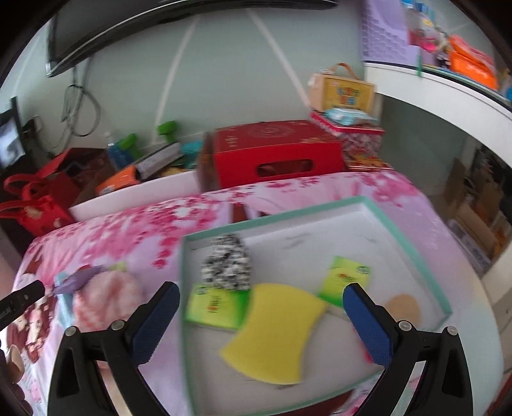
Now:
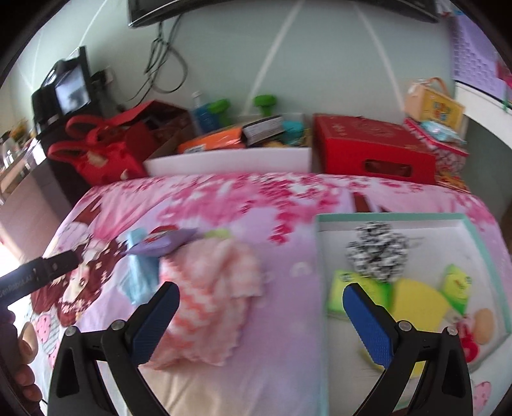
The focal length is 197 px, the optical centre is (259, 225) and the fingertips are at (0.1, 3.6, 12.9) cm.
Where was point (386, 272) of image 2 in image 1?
[232, 282]
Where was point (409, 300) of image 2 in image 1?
[267, 304]
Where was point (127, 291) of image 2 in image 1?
[62, 323]
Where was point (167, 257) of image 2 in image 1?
[77, 291]
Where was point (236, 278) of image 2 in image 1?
[122, 301]
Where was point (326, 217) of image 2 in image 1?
[194, 236]
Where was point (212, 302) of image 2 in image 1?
[97, 320]
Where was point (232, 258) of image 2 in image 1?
[118, 285]
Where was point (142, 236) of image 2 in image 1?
[64, 278]
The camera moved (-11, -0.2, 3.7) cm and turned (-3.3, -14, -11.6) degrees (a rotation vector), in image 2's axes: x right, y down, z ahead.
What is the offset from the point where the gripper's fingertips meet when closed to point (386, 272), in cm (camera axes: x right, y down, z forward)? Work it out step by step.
Match in image 1: (232, 282)
Lens distortion: too large to triangulate
Estimated depth ≈ 15.4 cm
Right of the camera ≈ 12.0 cm
Down from the camera ≈ 4.4 cm
Offset = (right, down, depth) − fingertips = (12.0, 4.4, 15.4) − (0.1, 3.6, 12.9) = (11.9, 0.8, 2.5) cm
Is that point where the fingertips would close? no
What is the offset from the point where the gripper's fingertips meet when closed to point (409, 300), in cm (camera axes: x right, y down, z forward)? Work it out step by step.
Match in image 1: (267, 304)
Lens distortion: too large to triangulate
Estimated depth ≈ 14.0 cm
Right of the camera ≈ 14.5 cm
Down from the camera ≈ 7.2 cm
Offset = (right, down, depth) − fingertips = (14.5, 7.2, 14.0) − (0.1, 3.6, 12.9) = (14.4, 3.6, 1.1) cm
Is that point where the fingertips would close? no
